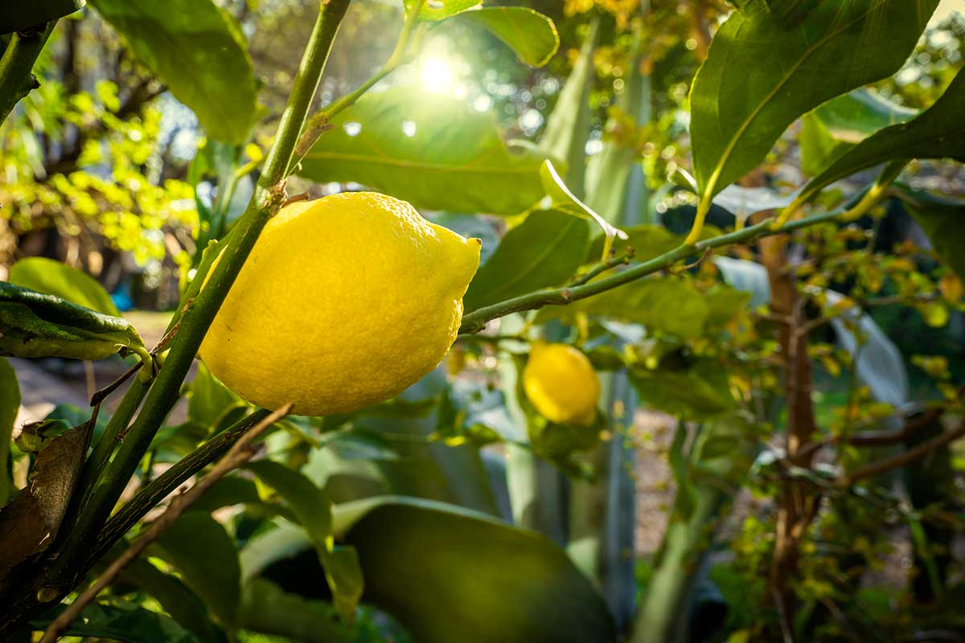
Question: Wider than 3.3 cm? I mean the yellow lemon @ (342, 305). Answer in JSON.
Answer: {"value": true}

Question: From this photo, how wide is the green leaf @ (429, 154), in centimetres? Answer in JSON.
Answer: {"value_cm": 4.9}

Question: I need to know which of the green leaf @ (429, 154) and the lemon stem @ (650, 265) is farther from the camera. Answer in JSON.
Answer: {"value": "green leaf"}

